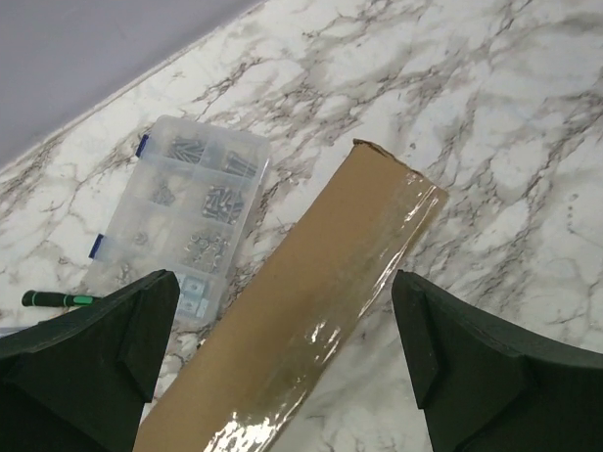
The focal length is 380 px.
(1) What's the range from the camera to the green-handled screwdriver near x=54, y=298?
(a) 23.5 cm (b) 40.8 cm
Solution: b
(2) Point x=43, y=195 and point x=357, y=285: which is further from the camera?
(a) point x=43, y=195 (b) point x=357, y=285
Solution: a
(3) dist point x=27, y=81 to the green-handled screwdriver near x=54, y=298?
(a) 54.1 cm (b) 24.7 cm
Solution: b
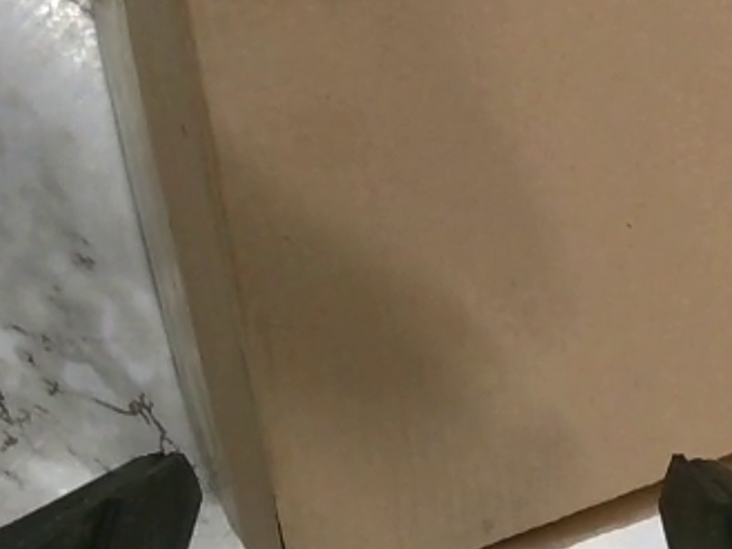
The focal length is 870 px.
(4) What's the range from the camera to the box near x=548, y=156?
(a) 16.6 cm (b) 8.5 cm (c) 32.4 cm
Solution: a
(5) Point x=239, y=463 and point x=236, y=190: which is further from the camera?
(a) point x=239, y=463 (b) point x=236, y=190
Solution: a
(6) dist point x=239, y=463 to the box near x=548, y=156?
(a) 28.3 cm (b) 8.9 cm (c) 5.0 cm (d) 15.9 cm
Solution: b
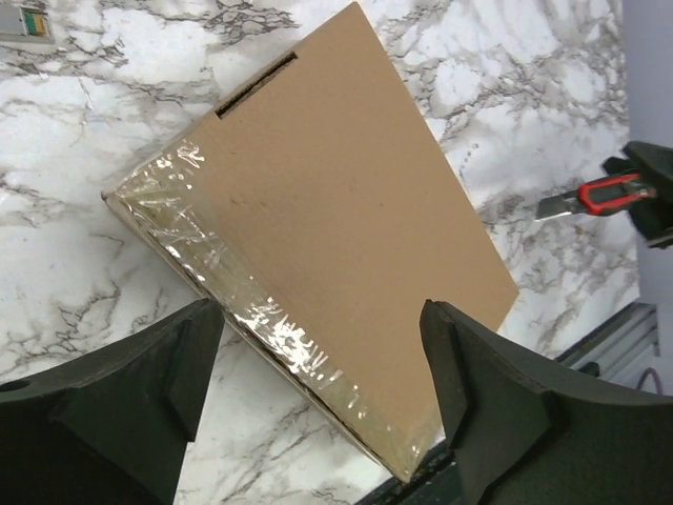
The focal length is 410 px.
(7) What's the range from the camera to the knife near x=605, y=194?
(a) 67.1 cm (b) 34.1 cm (c) 259.4 cm (d) 131.9 cm
Solution: b
(8) Point x=476, y=122 and point x=127, y=65: which is further from the camera?
(a) point x=476, y=122 (b) point x=127, y=65
Solution: a
(9) dist point x=34, y=195 to the knife near x=605, y=194?
(a) 40.3 cm (b) 75.1 cm
Solution: a
